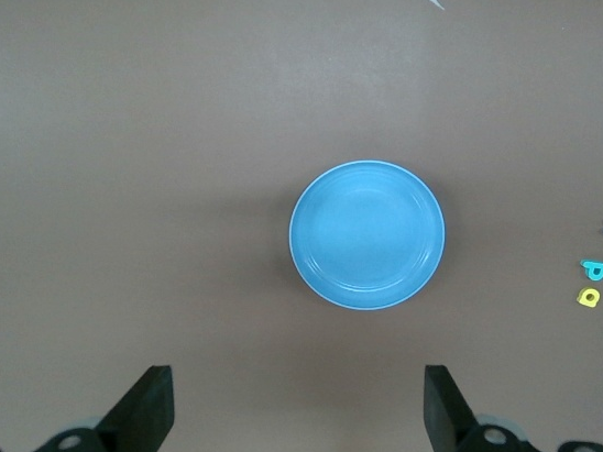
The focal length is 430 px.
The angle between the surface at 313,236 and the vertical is 74°.
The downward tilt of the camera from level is 76°.
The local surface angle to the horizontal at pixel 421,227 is 19°.
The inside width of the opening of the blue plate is 18.4 centimetres.
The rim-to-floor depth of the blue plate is 1.7 centimetres.
